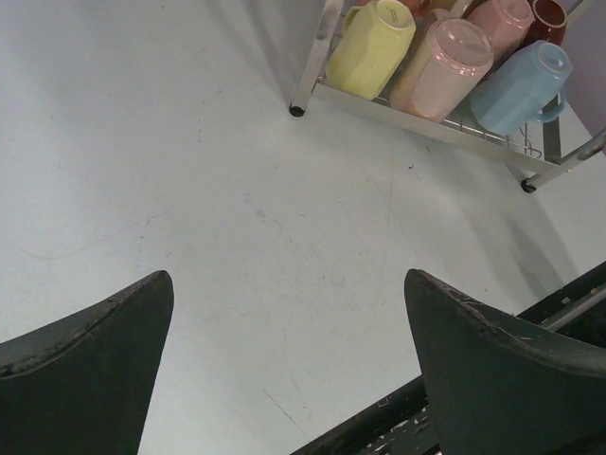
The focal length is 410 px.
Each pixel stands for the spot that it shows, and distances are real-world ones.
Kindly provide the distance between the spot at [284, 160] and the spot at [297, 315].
20.8 centimeters
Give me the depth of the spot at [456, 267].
56.8 centimeters
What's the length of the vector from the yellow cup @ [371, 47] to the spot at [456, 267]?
31.0 centimeters
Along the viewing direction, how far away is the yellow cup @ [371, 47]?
47.7 centimeters
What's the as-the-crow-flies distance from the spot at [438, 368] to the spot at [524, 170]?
63.8 centimeters
